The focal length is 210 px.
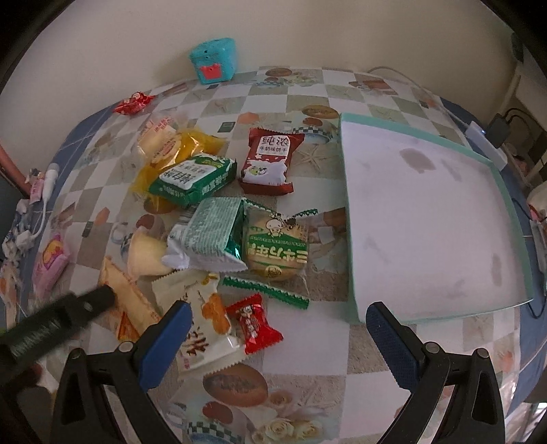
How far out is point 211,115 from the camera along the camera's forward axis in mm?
269

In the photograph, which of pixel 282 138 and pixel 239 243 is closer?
pixel 239 243

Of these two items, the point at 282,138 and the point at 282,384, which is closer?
the point at 282,384

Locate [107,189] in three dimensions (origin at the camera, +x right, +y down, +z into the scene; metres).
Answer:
(-0.249, -0.075, 0.226)

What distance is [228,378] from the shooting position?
0.138 metres

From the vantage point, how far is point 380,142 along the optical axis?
0.226 metres

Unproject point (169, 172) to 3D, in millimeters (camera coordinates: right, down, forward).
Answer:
(-97, -61, 163)

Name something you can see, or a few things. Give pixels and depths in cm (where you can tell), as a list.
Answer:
- white cracker packet (202, 324): 13.8 cm
- red wrapper (133, 102): 27.8 cm
- small red candy (253, 323): 14.1 cm
- power strip (483, 141)
- green biscuit pack (195, 179): 15.8 cm
- teal box (214, 59)

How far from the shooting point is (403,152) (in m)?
0.221

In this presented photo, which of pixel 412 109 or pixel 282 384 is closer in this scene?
pixel 282 384

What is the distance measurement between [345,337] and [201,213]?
15.4cm

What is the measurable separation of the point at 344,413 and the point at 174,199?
23.1 cm

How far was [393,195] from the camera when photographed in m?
0.195

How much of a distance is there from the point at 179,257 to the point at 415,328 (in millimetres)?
209

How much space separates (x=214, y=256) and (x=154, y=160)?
128 mm

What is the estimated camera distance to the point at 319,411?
12.3 centimetres

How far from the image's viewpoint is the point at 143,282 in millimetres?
170

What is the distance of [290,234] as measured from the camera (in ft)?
0.531
